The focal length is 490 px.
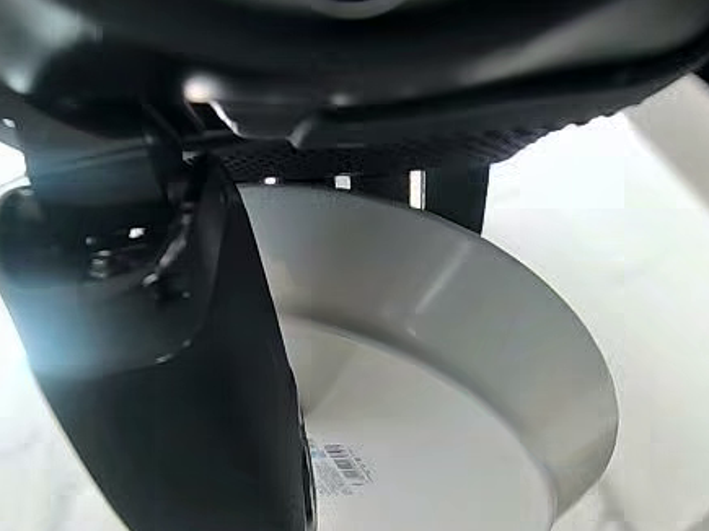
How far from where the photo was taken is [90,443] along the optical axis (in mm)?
58

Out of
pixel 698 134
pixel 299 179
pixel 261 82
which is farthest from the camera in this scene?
pixel 698 134

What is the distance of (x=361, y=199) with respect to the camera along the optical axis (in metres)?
0.122

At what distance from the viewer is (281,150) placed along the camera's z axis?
9.0 cm

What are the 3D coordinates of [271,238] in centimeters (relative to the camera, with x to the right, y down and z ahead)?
(-2.1, -0.6, 12.0)

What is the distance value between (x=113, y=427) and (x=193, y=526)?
0.91 inches

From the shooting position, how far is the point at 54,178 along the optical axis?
53mm

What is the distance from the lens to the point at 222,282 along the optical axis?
60 millimetres

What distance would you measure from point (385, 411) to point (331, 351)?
0.95 inches

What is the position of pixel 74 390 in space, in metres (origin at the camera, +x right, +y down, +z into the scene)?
(-0.032, 0.014, 0.053)

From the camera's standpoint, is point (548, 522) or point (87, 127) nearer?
point (87, 127)

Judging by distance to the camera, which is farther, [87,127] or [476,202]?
[476,202]

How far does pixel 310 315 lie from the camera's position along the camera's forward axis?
0.116 metres

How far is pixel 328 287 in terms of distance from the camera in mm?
118

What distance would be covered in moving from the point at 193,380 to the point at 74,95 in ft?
0.110

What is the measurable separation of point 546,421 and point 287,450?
81 mm

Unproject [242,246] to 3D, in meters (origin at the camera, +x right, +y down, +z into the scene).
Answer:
(-0.015, -0.003, 0.066)

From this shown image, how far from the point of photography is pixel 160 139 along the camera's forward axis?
2.15 inches

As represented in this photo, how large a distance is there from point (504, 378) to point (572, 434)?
29 mm

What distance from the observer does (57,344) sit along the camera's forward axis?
0.051 m

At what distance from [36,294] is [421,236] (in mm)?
88

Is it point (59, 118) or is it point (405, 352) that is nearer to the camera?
point (59, 118)

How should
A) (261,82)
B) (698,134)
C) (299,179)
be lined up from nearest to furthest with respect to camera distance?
(261,82) → (299,179) → (698,134)
